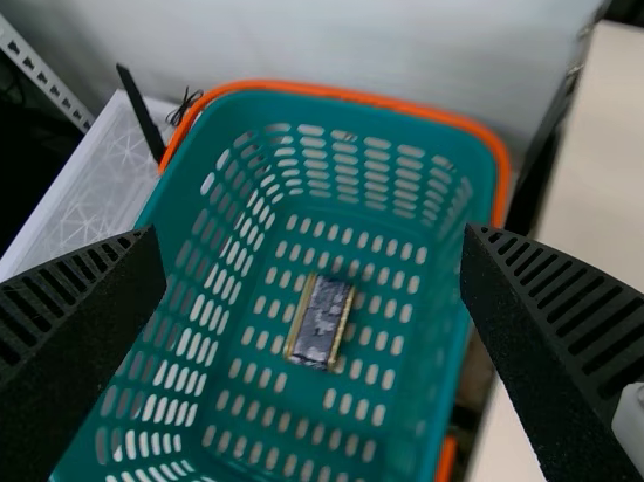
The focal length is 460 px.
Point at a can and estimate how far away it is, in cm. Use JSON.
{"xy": [321, 324], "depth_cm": 46.8}
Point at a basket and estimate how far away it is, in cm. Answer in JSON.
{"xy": [328, 96], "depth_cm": 42.5}
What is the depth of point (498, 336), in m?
0.11
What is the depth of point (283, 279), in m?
0.55
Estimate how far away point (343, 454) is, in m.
0.47
